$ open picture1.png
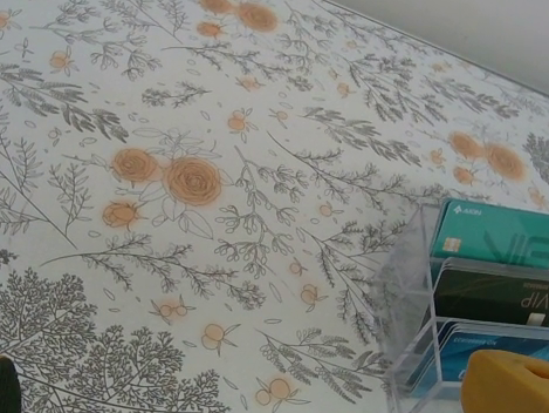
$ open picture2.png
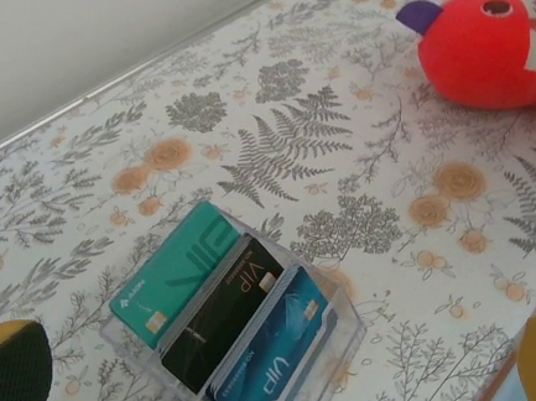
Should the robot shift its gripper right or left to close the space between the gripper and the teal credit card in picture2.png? left
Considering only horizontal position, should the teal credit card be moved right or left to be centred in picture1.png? left
